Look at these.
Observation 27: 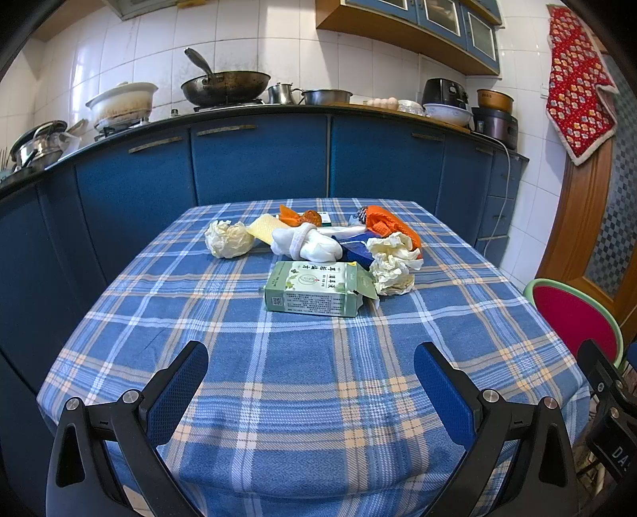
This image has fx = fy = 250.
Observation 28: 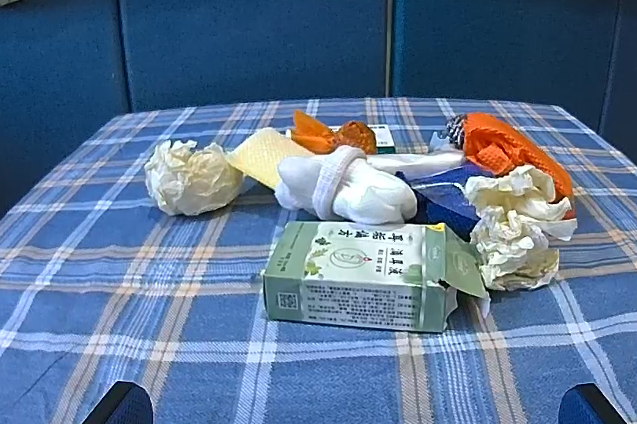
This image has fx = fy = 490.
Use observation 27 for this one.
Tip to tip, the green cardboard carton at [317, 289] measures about 10.3 centimetres.
